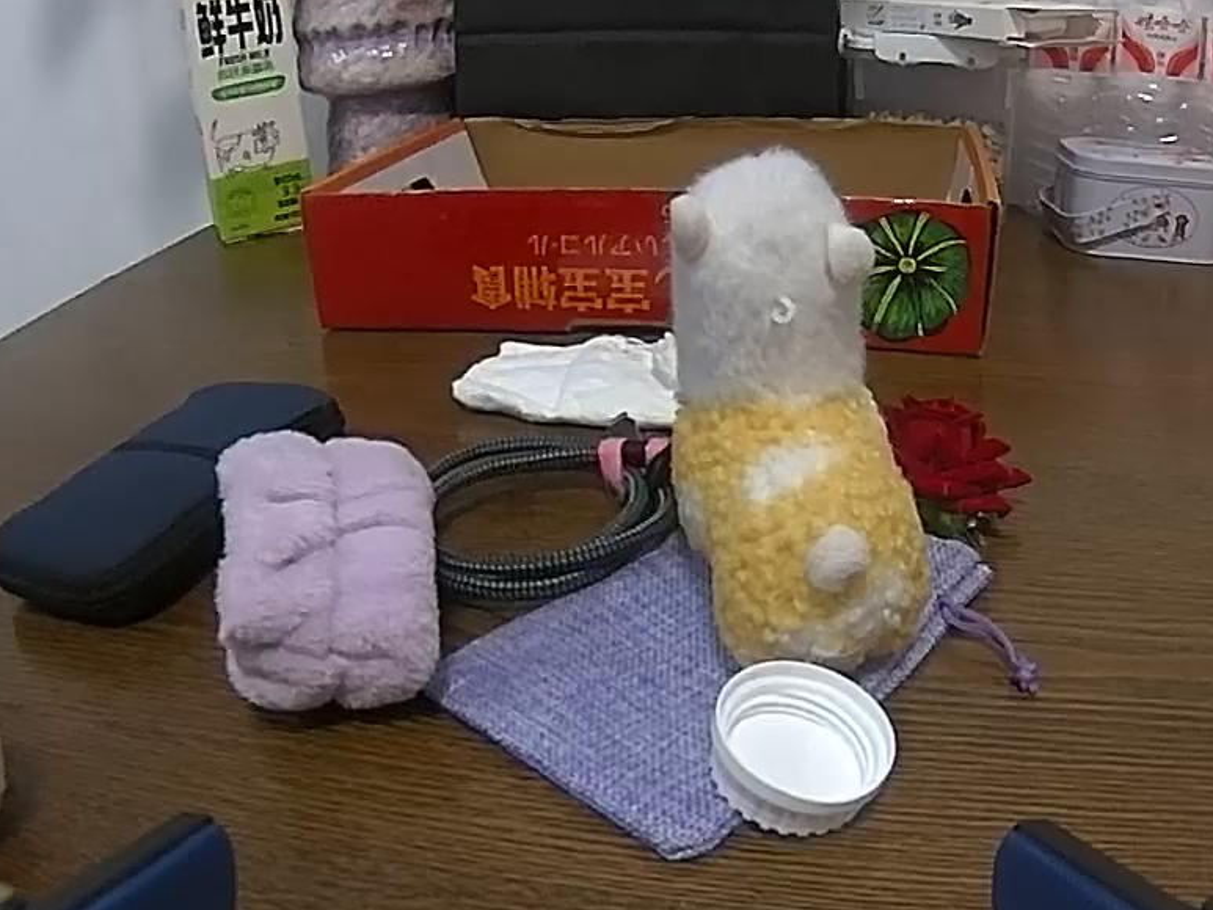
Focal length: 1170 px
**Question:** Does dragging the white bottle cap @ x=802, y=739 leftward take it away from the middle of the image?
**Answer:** No.

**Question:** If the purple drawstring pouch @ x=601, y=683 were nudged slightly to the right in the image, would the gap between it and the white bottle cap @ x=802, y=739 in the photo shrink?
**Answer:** Yes.

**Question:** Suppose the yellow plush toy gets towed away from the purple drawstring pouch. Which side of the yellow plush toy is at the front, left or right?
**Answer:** Right.

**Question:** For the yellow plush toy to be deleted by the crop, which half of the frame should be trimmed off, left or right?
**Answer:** Right.

